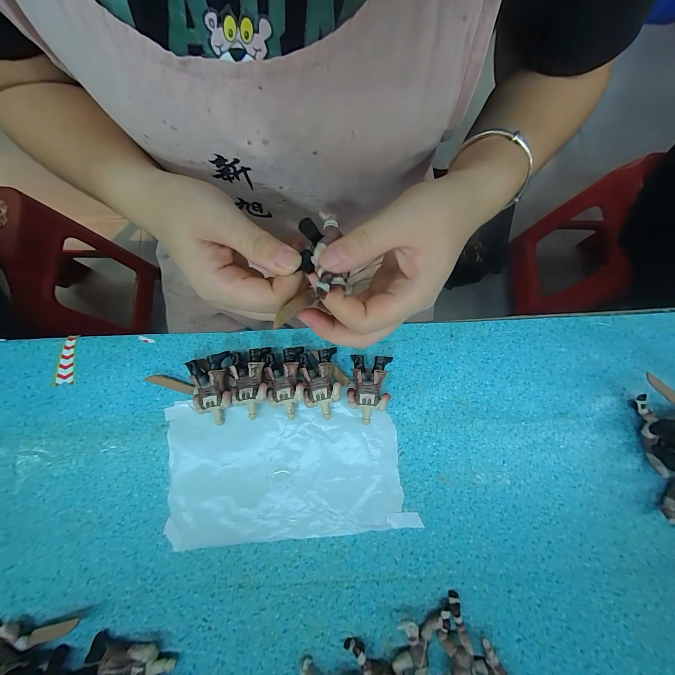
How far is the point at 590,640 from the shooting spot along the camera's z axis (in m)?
0.220

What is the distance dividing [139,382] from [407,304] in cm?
25.3

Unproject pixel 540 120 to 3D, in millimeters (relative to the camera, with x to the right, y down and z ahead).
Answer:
(151, -161, 215)

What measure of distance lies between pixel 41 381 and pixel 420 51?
0.387 metres

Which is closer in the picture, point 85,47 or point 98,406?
point 85,47

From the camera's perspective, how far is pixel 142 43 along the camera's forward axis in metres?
0.145

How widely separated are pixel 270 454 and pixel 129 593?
0.483 ft

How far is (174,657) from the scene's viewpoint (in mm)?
216

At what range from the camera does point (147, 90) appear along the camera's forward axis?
0.530 ft

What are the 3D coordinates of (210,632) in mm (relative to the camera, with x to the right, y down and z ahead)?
(-97, 227, 222)

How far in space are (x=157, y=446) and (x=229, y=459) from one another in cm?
6.6

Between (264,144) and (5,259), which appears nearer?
(264,144)

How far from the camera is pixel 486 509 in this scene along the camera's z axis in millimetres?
242

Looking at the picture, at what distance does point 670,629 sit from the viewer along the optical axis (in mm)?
221

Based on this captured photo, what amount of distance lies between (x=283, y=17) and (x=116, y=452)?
0.329 m

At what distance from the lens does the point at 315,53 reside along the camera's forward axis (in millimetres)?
150

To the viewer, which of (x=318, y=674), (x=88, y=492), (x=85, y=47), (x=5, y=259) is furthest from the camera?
(x=5, y=259)

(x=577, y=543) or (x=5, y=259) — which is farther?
(x=5, y=259)

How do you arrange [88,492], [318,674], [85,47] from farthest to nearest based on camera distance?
[88,492] > [318,674] > [85,47]

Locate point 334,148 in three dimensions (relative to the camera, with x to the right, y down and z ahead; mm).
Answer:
(-2, -123, 188)

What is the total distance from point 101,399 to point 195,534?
0.145 metres

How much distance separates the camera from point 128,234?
3.534 ft

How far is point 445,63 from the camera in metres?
0.161
